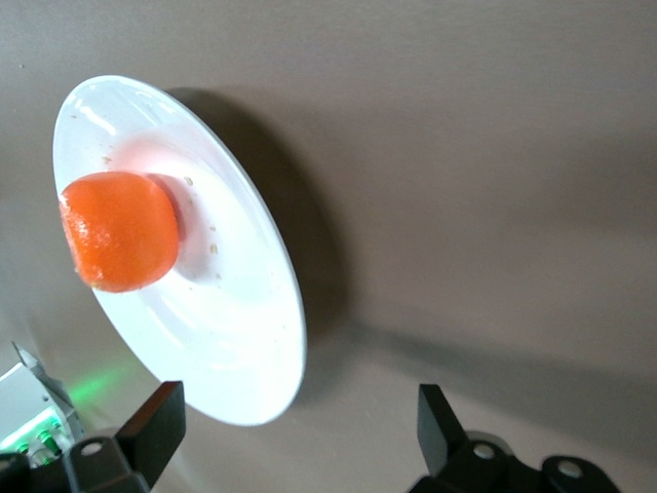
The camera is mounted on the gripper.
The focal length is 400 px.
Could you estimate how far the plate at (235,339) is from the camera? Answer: Around 256 millimeters.
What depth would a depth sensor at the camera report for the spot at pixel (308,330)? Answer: 232 millimeters from the camera.
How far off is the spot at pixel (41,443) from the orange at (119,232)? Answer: Around 614 millimeters.
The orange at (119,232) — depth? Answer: Estimated at 208 millimeters.
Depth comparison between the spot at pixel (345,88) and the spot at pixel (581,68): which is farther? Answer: Looks like the spot at pixel (345,88).
